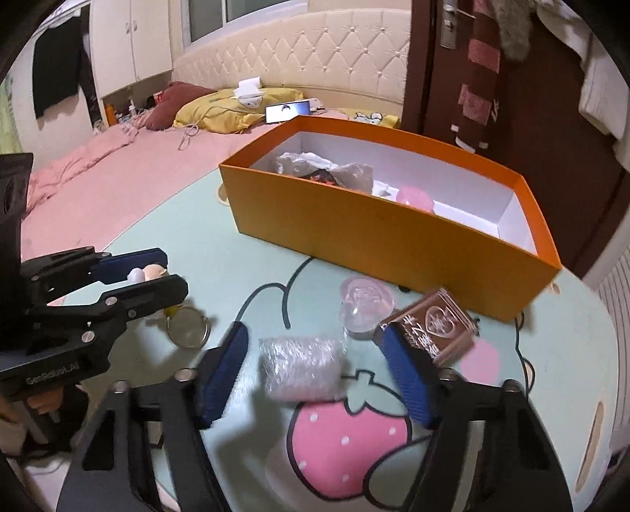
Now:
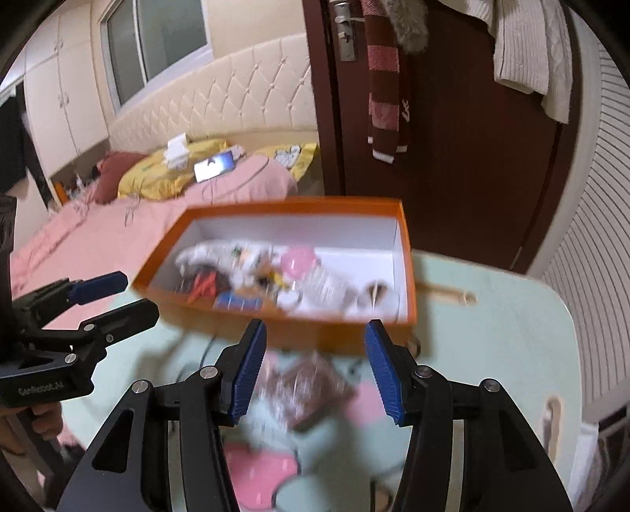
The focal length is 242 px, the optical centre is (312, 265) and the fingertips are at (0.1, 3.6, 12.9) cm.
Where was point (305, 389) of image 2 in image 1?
[438, 325]
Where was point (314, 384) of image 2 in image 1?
[450, 319]
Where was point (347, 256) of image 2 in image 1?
[457, 211]
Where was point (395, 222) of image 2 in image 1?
[510, 192]
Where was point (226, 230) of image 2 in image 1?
[330, 150]
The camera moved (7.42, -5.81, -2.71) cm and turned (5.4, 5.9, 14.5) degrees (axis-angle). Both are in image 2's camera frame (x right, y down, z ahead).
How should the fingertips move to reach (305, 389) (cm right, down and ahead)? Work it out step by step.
Same point in image 1: (438, 325)
Lens distortion: too large to triangulate
Estimated depth ≈ 15.3 cm
Right of the camera ≈ -0.5 cm
Down from the camera ≈ 8.7 cm
From the fingertips = (right, down, depth) - fingertips = (-0.5, 8.7, 15.3) - (0.1, 3.6, 12.9) = (-0.6, 5.1, 2.4) cm
Between the fingers? no
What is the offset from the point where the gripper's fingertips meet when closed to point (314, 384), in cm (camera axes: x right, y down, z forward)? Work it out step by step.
Same point in image 1: (450, 319)
Lens distortion: too large to triangulate
Estimated depth ≈ 15.5 cm
Right of the camera ≈ 0.1 cm
Down from the camera ≈ 8.3 cm
From the fingertips = (right, down, depth) - fingertips = (0.1, 8.3, 15.5) - (0.1, 3.6, 12.9) = (0.0, 4.7, 2.6) cm
Between the fingers? no
